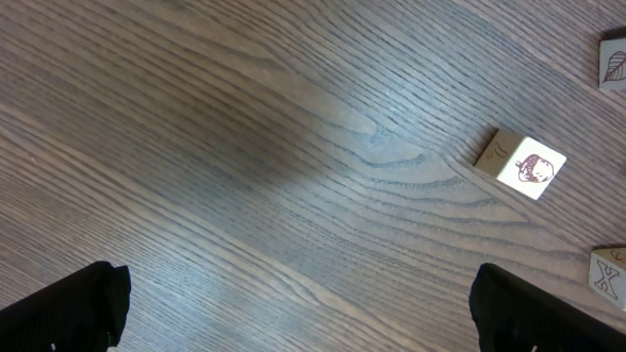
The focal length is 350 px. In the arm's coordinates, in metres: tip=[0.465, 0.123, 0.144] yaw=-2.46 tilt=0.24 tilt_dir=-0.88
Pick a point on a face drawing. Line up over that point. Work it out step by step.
Face drawing: pixel (537, 171)
Where the gripper would land: (286, 165)
Error right in the picture ≈ 0.151 m
Error up in the picture ≈ 0.005 m
Picture right, in the arm's axes = (cos(yaw), sin(yaw)) = (cos(-2.46), sin(-2.46)) = (-0.777, -0.630)
Picture up, in the arm's axes = (-sin(yaw), cos(yaw)) = (0.630, -0.777)
Move = error right * picture right + error up * picture up = 0.151 * (-0.777, -0.630) + 0.005 * (0.630, -0.777) = (-0.114, -0.099) m
New position = tip + move = (0.465, 0.123) + (-0.114, -0.099) = (0.351, 0.024) m
Distance to move = sqrt((-0.114)^2 + (-0.099)^2) = 0.151 m
Lined up before moving (within 0.02 m)? 0.151 >= 0.02, so no
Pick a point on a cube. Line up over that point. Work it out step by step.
Cube: pixel (517, 161)
Where the gripper would land: (286, 165)
Error right in the picture ≈ 0.139 m
Error up in the picture ≈ 0.011 m
Picture right, in the arm's axes = (cos(yaw), sin(yaw)) = (cos(-2.46), sin(-2.46)) = (-0.777, -0.630)
Picture up, in the arm's axes = (-sin(yaw), cos(yaw)) = (0.630, -0.777)
Move = error right * picture right + error up * picture up = 0.139 * (-0.777, -0.630) + 0.011 * (0.630, -0.777) = (-0.101, -0.096) m
New position = tip + move = (0.465, 0.123) + (-0.101, -0.096) = (0.364, 0.027) m
Distance to move = sqrt((-0.101)^2 + (-0.096)^2) = 0.139 m
Lined up before moving (within 0.02 m)? 0.139 >= 0.02, so no
